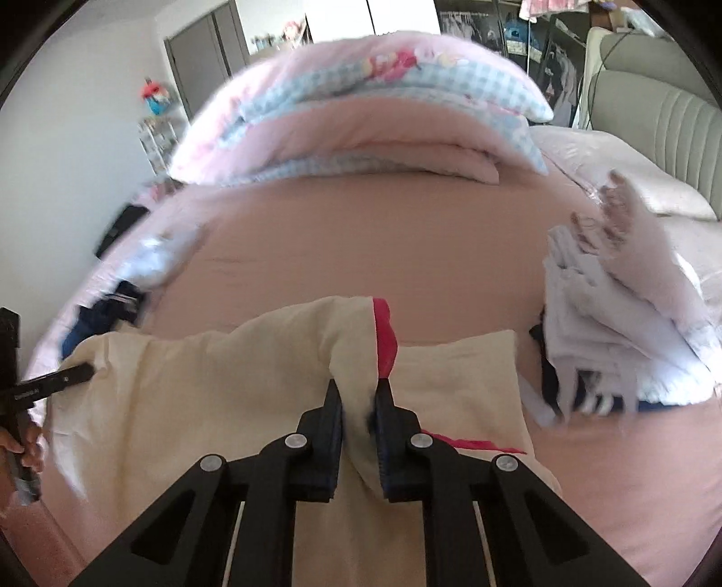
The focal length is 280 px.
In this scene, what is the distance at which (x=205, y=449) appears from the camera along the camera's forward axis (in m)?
0.165

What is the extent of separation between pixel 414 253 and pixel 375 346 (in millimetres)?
231

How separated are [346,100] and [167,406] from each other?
0.579 m

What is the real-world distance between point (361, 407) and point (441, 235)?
302 millimetres

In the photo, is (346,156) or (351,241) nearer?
(351,241)

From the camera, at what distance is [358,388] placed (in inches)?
4.21

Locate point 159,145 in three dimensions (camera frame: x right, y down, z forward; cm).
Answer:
(-172.8, -142.8, 156.9)

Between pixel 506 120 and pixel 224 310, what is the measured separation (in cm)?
57.1

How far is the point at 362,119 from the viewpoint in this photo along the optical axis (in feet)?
1.443

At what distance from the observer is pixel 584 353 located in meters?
0.137

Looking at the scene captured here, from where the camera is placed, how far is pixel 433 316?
0.834 ft

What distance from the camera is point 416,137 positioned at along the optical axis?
436 millimetres

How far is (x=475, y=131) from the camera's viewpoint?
15.47 inches

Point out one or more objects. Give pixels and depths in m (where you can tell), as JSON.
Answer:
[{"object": "grey padded headboard", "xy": [677, 136]}, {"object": "cream garment", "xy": [202, 384], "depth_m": 0.193}, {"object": "pink bed sheet", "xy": [361, 235], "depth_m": 0.382}]

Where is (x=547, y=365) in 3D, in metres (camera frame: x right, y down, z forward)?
(0.140, 0.040, 0.175)

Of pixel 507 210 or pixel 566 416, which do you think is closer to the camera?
pixel 566 416

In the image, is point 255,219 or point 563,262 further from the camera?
point 255,219

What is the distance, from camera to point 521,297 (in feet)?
0.815
